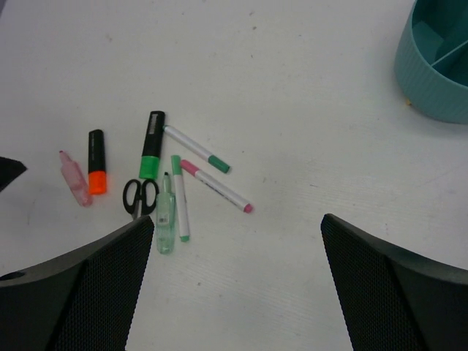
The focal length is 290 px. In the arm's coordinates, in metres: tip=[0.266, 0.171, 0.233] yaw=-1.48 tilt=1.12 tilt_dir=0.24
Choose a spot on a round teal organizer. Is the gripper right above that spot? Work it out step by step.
Round teal organizer: at (446, 96)
Where the gripper would land: (293, 232)
Offset right in the picture ≈ 0.161 m
Offset up in the picture ≈ 0.123 m
Picture right, in the arm's axes = (cos(yaw), sin(yaw)) = (cos(-1.48), sin(-1.48)) = (0.091, -0.996)
Picture up, in the arm's axes = (-sin(yaw), cos(yaw)) = (0.996, 0.091)
Move = offset right * picture right + offset up * picture up = 0.161 * (0.091, -0.996) + 0.123 * (0.996, 0.091) = (0.137, -0.149) m
Goal = tip + move = (0.266, 0.171) + (0.137, -0.149) = (0.403, 0.022) m
Length of the move = sqrt(0.137^2 + (-0.149)^2) = 0.202 m
Lined up (within 0.02 m)? 0.202 >= 0.02, so no
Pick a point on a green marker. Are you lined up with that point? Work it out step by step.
Green marker: at (153, 140)
Where the gripper would land: (293, 232)
Offset right in the picture ≈ -0.193 m
Offset up in the picture ≈ 0.132 m
Picture right, in the arm's axes = (cos(yaw), sin(yaw)) = (cos(-1.48), sin(-1.48)) = (0.091, -0.996)
Picture up, in the arm's axes = (-sin(yaw), cos(yaw)) = (0.996, 0.091)
Move = offset right * picture right + offset up * picture up = -0.193 * (0.091, -0.996) + 0.132 * (0.996, 0.091) = (0.114, 0.204) m
Goal = tip + move = (0.266, 0.171) + (0.114, 0.204) = (0.380, 0.375) m
Length of the move = sqrt(0.114^2 + 0.204^2) = 0.234 m
Lined up (within 0.02 m)? 0.234 >= 0.02, so no
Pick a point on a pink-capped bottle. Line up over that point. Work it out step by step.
Pink-capped bottle: at (70, 170)
Where the gripper would land: (293, 232)
Offset right in the picture ≈ -0.341 m
Offset up in the picture ≈ 0.099 m
Picture right, in the arm's axes = (cos(yaw), sin(yaw)) = (cos(-1.48), sin(-1.48)) = (0.091, -0.996)
Picture up, in the arm's axes = (-sin(yaw), cos(yaw)) = (0.996, 0.091)
Move = offset right * picture right + offset up * picture up = -0.341 * (0.091, -0.996) + 0.099 * (0.996, 0.091) = (0.068, 0.349) m
Goal = tip + move = (0.266, 0.171) + (0.068, 0.349) = (0.334, 0.520) m
Length of the move = sqrt(0.068^2 + 0.349^2) = 0.356 m
Lined up before the move (within 0.02 m)? 0.356 >= 0.02, so no
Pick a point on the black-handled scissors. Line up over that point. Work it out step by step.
Black-handled scissors: at (132, 208)
Where the gripper would land: (293, 232)
Offset right in the picture ≈ -0.229 m
Offset up in the picture ≈ 0.036 m
Picture right, in the arm's axes = (cos(yaw), sin(yaw)) = (cos(-1.48), sin(-1.48)) = (0.091, -0.996)
Picture up, in the arm's axes = (-sin(yaw), cos(yaw)) = (0.996, 0.091)
Move = offset right * picture right + offset up * picture up = -0.229 * (0.091, -0.996) + 0.036 * (0.996, 0.091) = (0.015, 0.231) m
Goal = tip + move = (0.266, 0.171) + (0.015, 0.231) = (0.281, 0.402) m
Length of the move = sqrt(0.015^2 + 0.231^2) = 0.231 m
Lined up before the move (within 0.02 m)? 0.231 >= 0.02, so no
